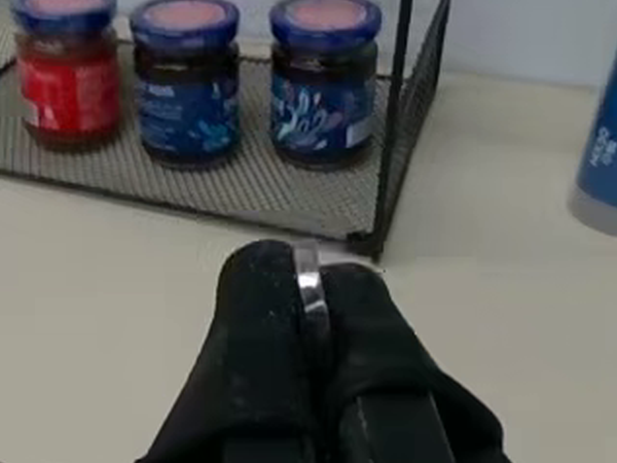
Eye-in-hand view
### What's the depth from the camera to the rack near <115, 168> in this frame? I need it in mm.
424 mm.

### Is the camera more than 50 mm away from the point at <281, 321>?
Yes.

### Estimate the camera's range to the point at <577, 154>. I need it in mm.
461 mm.

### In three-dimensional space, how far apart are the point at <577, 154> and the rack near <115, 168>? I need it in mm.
263 mm.

